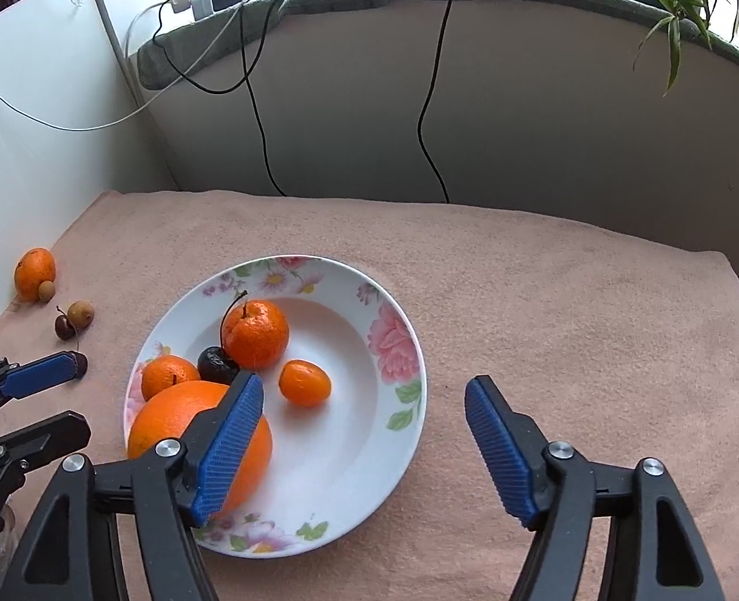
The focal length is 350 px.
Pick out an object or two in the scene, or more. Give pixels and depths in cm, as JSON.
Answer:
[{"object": "plate", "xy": [398, 384], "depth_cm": 16.8}]

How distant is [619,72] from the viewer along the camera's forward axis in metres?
0.228

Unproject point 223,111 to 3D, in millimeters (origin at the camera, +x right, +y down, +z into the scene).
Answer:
(-204, -264, 409)

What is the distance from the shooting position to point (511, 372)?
0.187m

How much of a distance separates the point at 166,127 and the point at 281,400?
532 millimetres

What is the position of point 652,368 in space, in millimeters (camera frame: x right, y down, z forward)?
(181, 45, 166)

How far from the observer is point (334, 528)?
4.91 inches

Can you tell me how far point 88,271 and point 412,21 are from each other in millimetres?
453

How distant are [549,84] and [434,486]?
36.3cm

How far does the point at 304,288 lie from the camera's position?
0.217 metres

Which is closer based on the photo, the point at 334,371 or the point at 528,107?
the point at 334,371

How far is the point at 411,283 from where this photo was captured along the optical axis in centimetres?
23.6

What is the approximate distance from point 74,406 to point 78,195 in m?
0.378

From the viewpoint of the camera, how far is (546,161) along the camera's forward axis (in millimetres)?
336

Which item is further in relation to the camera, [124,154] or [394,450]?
[124,154]

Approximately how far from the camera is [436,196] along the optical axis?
422 millimetres

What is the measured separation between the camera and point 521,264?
0.232m

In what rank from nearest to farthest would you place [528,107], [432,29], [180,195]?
[432,29] < [528,107] < [180,195]
